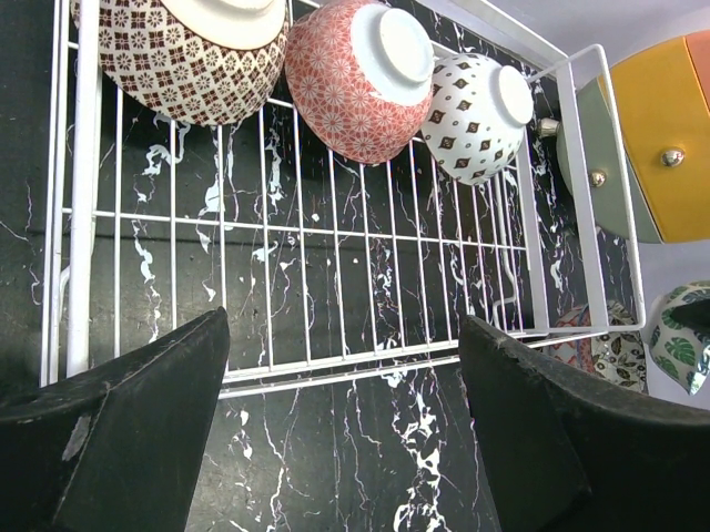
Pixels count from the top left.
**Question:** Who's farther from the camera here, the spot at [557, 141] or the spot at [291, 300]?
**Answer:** The spot at [557, 141], it's more distant.

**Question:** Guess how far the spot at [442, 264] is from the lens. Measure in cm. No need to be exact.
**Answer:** It's about 42 cm away.

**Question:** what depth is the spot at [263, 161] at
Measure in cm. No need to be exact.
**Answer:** I'd estimate 31 cm.

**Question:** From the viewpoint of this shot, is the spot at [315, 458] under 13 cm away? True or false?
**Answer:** False

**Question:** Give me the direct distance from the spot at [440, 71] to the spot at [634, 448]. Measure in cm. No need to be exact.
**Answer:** I'd say 35 cm.

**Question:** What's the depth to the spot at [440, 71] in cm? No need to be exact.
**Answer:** About 35 cm.

